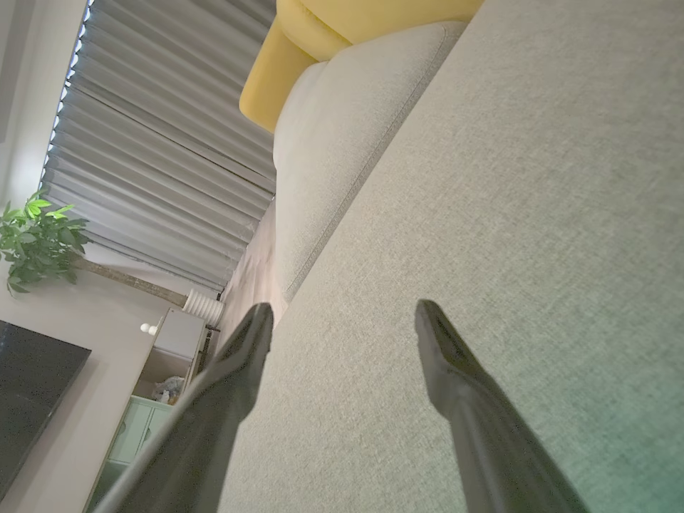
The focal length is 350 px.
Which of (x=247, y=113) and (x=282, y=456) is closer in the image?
(x=282, y=456)

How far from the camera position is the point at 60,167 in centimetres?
342.1

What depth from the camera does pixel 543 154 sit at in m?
0.181

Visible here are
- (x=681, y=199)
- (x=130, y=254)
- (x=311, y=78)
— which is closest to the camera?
(x=681, y=199)

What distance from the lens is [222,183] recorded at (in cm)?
369.9

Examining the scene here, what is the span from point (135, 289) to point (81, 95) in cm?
184.4

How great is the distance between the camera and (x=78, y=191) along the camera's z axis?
3536 millimetres

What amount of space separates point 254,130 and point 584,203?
3.722 metres

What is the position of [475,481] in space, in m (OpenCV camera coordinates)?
(0.024, 0.041, 0.061)

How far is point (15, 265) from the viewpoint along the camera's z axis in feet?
9.023

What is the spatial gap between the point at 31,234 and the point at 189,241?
4.666ft

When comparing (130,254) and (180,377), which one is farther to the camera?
(130,254)

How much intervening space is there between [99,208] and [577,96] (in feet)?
14.326

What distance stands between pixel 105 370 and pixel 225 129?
2.400 m

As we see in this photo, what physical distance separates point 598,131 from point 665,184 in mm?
45

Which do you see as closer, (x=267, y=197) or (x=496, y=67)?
(x=496, y=67)

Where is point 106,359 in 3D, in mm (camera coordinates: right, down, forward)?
(-1882, 821, 2699)

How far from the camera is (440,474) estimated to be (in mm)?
149

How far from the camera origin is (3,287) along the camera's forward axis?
270.8cm

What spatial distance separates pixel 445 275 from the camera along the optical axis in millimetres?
199

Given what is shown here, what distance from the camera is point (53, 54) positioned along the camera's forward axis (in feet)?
9.730

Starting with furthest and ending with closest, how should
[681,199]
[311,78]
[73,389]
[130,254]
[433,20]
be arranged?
[130,254] > [73,389] > [311,78] > [433,20] > [681,199]

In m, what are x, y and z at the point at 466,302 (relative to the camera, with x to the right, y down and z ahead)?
(0.063, 0.024, 0.178)
